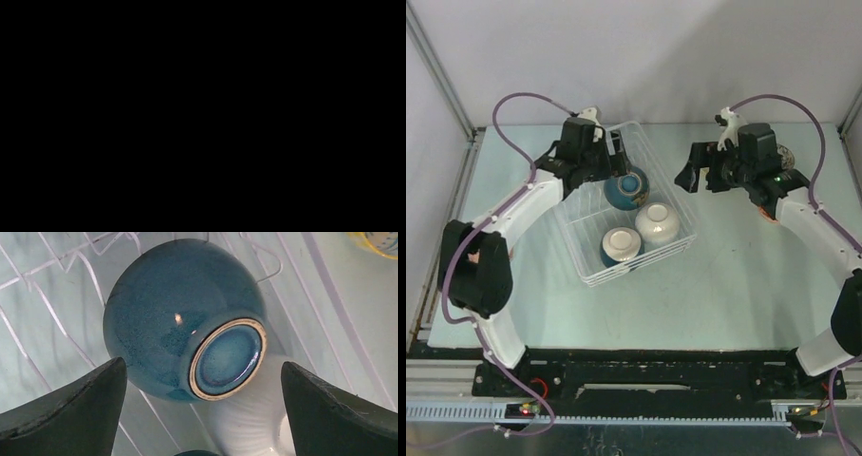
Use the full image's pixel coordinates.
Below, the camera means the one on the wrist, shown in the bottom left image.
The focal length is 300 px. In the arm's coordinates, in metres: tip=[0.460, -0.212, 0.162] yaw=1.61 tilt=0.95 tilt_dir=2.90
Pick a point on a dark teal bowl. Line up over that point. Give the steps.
Dark teal bowl: pixel (172, 309)
Spot straight below the gripper: (184, 362)
Error right in the picture ≈ -0.006 m
Error up in the picture ≈ 0.030 m
Picture right, in the arm's axes = (cos(yaw), sin(yaw)) = (cos(1.61), sin(1.61)) = (-0.039, 0.999)
Picture up, in the arm's axes = (-sin(yaw), cos(yaw)) = (-0.999, -0.039)
Move = error right × picture right + error up × picture up = -0.006 × (-0.039, 0.999) + 0.030 × (-0.999, -0.039) = (-0.030, -0.007) m
New position = tip + move = (0.460, -0.212) + (-0.030, -0.007) = (0.430, -0.219) m
Length of the move = √((-0.030)² + (-0.007)²) = 0.031 m
Lined up to begin with (within 0.02 m)? 0.031 ≥ 0.02, so no
